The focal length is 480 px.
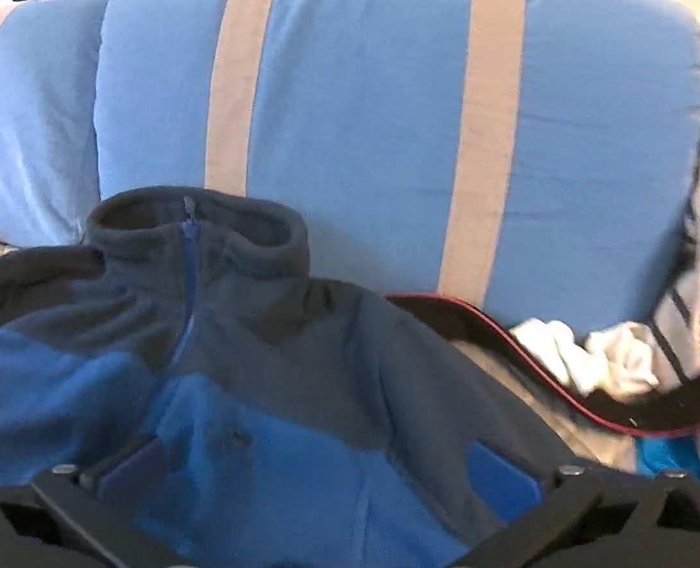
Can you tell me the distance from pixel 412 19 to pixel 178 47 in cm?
21.0

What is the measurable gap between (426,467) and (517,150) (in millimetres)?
236

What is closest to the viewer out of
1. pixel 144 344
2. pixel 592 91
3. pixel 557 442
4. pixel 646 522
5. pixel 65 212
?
pixel 646 522

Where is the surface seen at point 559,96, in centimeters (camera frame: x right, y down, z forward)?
(15.7, -14.3, 31.8)

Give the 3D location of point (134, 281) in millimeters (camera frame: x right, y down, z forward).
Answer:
(-195, -5, 405)

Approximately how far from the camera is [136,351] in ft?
1.23

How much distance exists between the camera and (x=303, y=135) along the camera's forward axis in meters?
0.38

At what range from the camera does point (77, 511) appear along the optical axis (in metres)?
0.07

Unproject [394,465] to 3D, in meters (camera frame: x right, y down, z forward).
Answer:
(0.028, 0.112, 0.282)

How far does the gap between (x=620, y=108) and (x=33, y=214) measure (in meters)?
0.60

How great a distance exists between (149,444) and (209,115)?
0.35m

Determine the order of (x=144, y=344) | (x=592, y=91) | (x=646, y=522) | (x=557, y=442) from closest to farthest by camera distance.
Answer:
(x=646, y=522) → (x=557, y=442) → (x=592, y=91) → (x=144, y=344)

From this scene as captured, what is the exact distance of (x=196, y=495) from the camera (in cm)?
27.2

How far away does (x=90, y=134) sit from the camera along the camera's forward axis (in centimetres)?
46.1

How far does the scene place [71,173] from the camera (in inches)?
18.25

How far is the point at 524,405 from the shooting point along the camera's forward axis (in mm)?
280

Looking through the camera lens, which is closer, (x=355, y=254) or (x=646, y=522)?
(x=646, y=522)

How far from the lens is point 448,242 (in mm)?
377

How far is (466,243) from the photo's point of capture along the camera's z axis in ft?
1.23

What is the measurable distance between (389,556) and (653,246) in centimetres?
30.8

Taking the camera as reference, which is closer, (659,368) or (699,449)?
(699,449)

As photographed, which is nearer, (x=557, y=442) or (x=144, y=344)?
(x=557, y=442)

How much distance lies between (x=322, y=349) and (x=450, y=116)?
202 millimetres
